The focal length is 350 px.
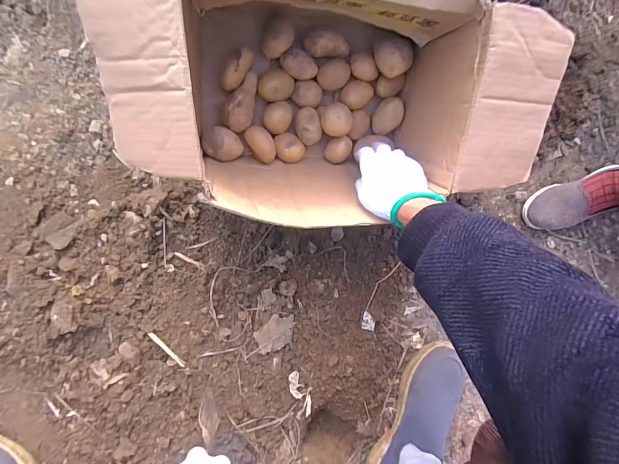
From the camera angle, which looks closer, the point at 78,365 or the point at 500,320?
the point at 500,320

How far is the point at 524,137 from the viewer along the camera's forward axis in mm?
459

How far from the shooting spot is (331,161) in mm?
627

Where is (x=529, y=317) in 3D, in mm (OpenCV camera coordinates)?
(167, 65, 268)

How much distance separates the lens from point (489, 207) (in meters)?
0.705

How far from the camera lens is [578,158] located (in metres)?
0.739

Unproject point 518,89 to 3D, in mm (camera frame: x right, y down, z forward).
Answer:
(254, -173, 429)

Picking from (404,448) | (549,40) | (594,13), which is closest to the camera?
(549,40)

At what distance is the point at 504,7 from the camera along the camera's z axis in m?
0.390

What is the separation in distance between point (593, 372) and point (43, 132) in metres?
0.756

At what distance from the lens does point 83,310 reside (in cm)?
55.1

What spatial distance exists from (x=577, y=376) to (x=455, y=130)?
0.328 meters

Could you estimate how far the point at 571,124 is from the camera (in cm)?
72.9

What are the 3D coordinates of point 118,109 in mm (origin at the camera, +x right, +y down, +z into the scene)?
(-213, -136, 393)

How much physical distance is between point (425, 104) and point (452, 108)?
0.080 m

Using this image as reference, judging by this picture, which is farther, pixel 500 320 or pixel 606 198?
pixel 606 198

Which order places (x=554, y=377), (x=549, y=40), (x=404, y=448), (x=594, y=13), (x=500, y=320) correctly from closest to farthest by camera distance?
(x=554, y=377)
(x=500, y=320)
(x=549, y=40)
(x=404, y=448)
(x=594, y=13)

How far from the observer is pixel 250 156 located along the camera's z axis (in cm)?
60.4

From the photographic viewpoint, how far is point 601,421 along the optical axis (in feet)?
0.684

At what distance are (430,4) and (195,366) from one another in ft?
2.013

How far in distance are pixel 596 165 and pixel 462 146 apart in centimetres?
50.4

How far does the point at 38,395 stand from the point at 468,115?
2.433 feet

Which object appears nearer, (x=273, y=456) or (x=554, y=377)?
(x=554, y=377)
